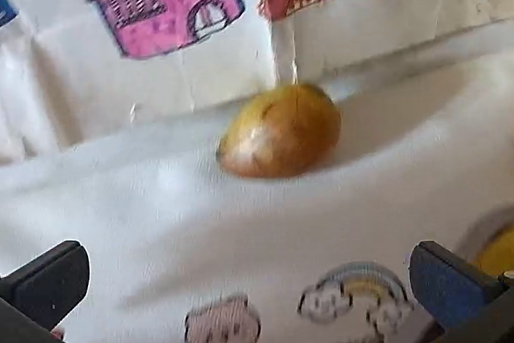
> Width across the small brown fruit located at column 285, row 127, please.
It's about 68 mm across.
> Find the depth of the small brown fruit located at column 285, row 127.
261 mm or so.
